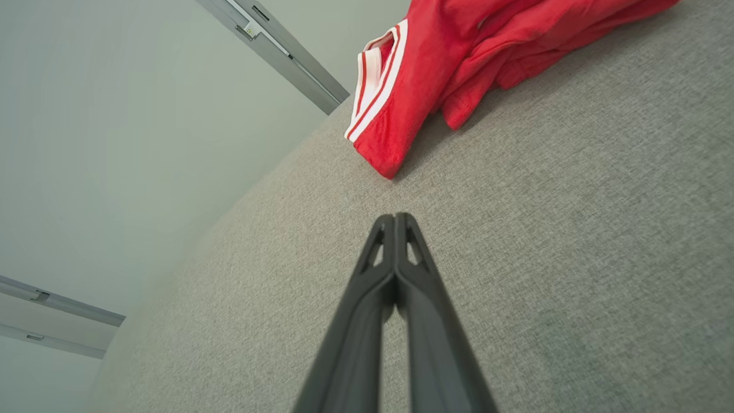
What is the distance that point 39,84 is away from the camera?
59.5 centimetres

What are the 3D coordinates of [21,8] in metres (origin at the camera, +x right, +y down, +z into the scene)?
(-0.575, -0.329, 0.527)

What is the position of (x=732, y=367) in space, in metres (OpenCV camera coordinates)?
(0.119, 0.053, 0.096)

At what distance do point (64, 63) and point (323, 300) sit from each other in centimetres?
70.1

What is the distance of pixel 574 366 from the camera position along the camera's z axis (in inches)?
5.01

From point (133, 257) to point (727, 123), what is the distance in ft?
3.54

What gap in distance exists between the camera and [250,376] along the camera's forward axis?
249 millimetres

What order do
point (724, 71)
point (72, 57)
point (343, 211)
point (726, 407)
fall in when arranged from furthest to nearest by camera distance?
point (72, 57), point (343, 211), point (724, 71), point (726, 407)

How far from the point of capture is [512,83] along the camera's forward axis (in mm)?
207

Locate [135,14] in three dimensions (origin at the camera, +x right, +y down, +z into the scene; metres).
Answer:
(-0.403, -0.335, 0.568)

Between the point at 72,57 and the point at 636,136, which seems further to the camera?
the point at 72,57

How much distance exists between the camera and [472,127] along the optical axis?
0.720ft

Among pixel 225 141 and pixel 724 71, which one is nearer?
pixel 724 71

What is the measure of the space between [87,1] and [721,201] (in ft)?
2.69

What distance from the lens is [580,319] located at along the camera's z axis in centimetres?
13.2

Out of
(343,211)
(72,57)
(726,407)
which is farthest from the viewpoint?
(72,57)

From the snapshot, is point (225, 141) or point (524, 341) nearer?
point (524, 341)

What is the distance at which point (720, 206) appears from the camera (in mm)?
117

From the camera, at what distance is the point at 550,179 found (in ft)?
0.55

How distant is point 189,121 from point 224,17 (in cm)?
22.4

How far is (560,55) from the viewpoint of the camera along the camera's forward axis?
0.20 metres

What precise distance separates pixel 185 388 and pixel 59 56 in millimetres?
639

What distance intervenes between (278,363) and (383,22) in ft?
2.06
